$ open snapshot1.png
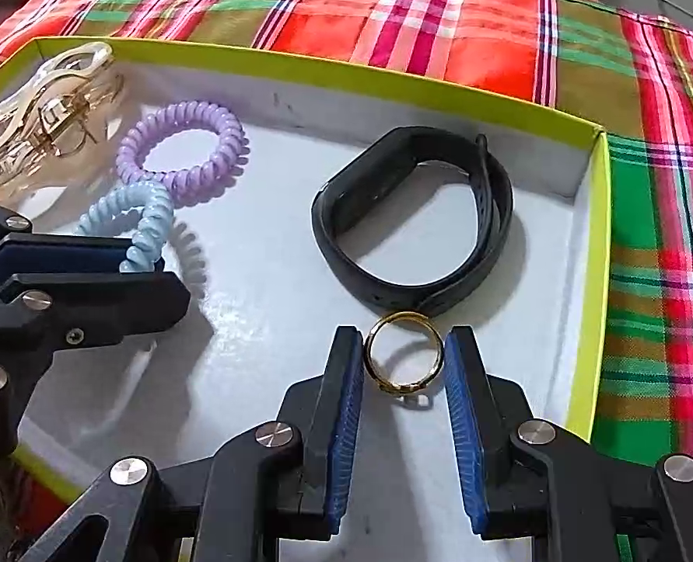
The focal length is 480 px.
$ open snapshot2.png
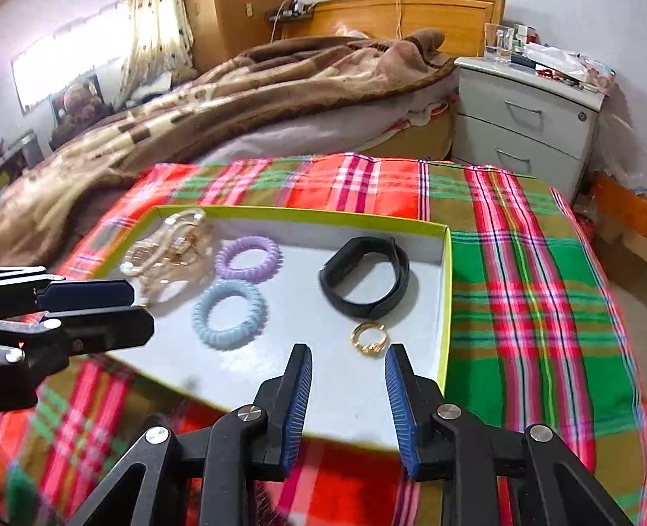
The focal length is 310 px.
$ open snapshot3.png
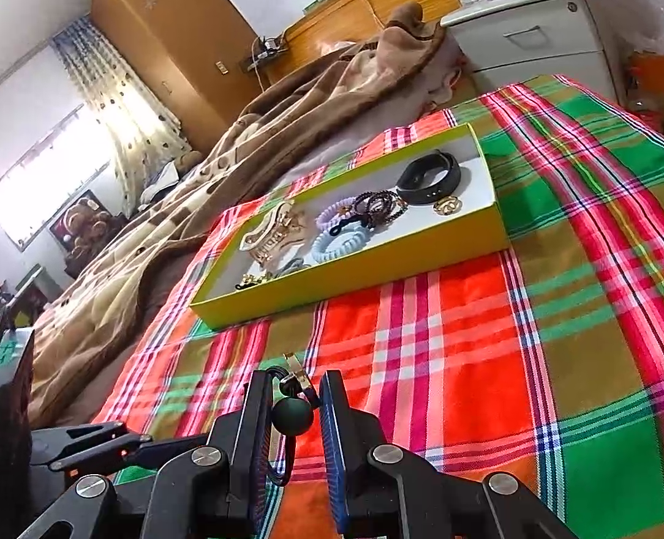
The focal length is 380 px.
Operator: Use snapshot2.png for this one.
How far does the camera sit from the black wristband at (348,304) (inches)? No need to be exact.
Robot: Approximately 7 inches.
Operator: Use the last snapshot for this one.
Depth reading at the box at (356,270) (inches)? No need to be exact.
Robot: Approximately 10 inches.
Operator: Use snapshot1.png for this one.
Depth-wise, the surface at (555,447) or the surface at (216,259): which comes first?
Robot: The surface at (555,447).
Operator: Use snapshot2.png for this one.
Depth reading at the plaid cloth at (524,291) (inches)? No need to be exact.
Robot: Approximately 7 inches.
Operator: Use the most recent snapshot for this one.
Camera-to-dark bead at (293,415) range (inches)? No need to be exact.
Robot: Approximately 4 inches.
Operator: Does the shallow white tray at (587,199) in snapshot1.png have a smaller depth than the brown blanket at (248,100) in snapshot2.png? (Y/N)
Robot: Y.
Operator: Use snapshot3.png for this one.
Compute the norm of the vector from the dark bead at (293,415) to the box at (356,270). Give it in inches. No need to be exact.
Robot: Approximately 6 inches.
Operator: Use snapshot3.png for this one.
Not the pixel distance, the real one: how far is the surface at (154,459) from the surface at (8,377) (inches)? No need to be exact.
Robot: Approximately 5 inches.
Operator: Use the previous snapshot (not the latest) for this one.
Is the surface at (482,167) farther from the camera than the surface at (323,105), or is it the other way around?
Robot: The surface at (323,105).
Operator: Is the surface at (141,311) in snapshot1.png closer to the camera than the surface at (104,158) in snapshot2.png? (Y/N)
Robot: Y.
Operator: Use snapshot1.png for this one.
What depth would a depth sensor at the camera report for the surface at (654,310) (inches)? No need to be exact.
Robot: Approximately 5 inches.
